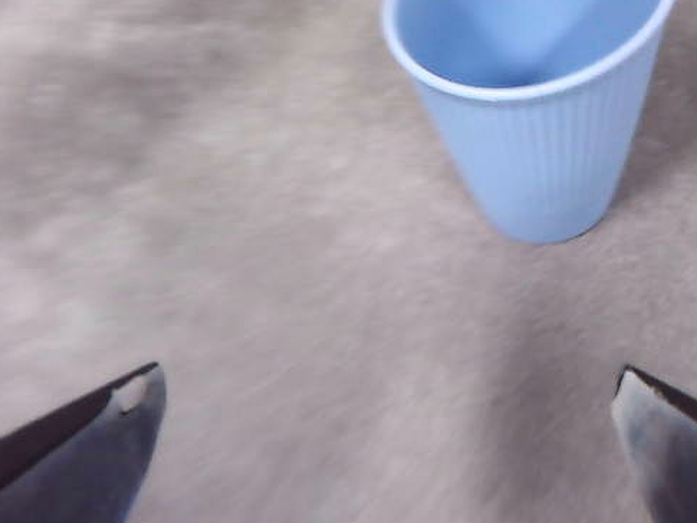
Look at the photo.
<question>what's the real distance the point at 158,512 to the cup at 539,101
Answer in a sentence.</question>
<answer>Measured in 3D, the distance from the point at 158,512 to the cup at 539,101 is 0.209 meters.</answer>
<question>What depth would a depth sensor at the camera report for the cup at 539,101? Answer in a sentence.</question>
<answer>The cup at 539,101 appears at a camera distance of 0.169 meters.</answer>
<question>By how much does the camera's distance to the point at 0,407 exceed its distance to the point at 500,471? Answer in a sentence.</question>
<answer>Measured from the camera, the point at 0,407 sits behind the point at 500,471 by 0.081 meters.</answer>
<question>What's the distance to the point at 209,155 from the camera position? Answer in a sentence.</question>
<answer>Relative to the camera, the point at 209,155 sits at a depth of 0.342 meters.</answer>
